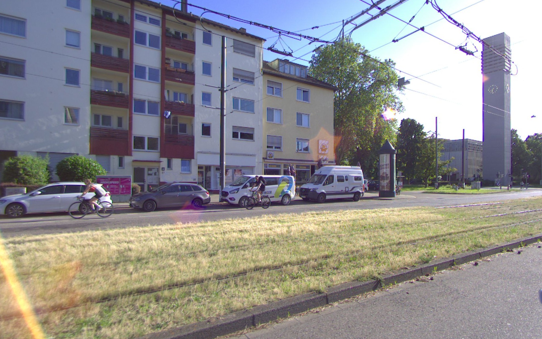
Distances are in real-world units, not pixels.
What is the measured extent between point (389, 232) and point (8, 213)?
15.3 m

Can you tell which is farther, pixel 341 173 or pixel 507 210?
pixel 341 173

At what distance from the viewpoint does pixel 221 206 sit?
1755 centimetres

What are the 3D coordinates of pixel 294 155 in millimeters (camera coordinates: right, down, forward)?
(2740, -1538, 33445)

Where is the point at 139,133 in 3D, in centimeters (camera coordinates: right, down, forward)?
(-1087, -284, 2417)

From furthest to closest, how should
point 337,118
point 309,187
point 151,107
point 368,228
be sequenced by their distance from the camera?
point 337,118, point 151,107, point 309,187, point 368,228

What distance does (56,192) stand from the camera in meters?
13.4

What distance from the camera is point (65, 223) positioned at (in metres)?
9.70

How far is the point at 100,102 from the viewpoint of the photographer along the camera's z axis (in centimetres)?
2265

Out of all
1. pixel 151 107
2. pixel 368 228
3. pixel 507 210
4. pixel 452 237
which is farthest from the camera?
pixel 151 107

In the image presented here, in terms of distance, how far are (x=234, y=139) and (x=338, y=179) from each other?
11104mm

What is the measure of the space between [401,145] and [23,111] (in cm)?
7002

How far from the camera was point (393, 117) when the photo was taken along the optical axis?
4426cm

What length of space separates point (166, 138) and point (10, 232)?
17583mm

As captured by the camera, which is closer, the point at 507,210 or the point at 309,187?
the point at 507,210

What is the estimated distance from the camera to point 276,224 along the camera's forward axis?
7.84 m

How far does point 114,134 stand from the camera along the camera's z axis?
23.0 metres

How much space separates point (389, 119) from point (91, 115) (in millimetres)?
38510

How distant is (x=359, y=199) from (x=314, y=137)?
13.1 meters

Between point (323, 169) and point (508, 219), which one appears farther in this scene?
point (323, 169)

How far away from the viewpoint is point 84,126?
2194 cm

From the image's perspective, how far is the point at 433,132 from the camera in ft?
166

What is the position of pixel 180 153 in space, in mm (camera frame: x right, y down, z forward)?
(-8017, -1347, 25846)
